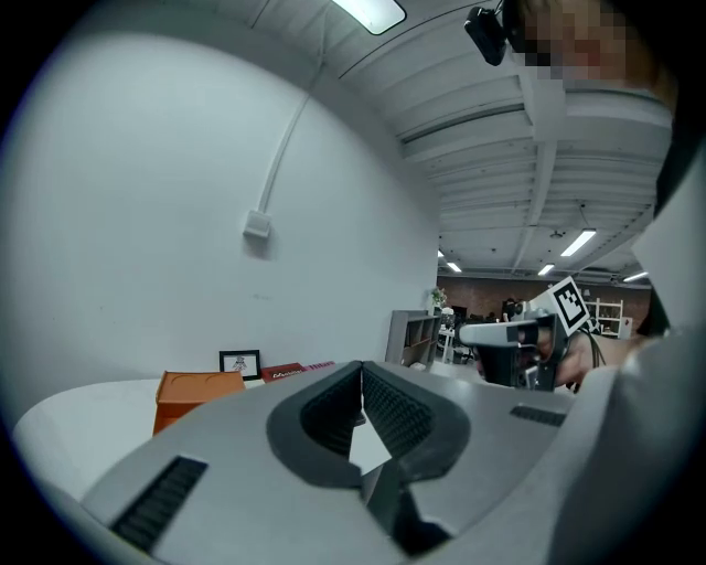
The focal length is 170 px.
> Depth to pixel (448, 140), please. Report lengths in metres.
1.016
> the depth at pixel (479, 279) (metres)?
4.676
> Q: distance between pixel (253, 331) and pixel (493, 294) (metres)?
6.123
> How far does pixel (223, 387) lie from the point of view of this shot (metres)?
0.353
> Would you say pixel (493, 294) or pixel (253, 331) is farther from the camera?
pixel (493, 294)
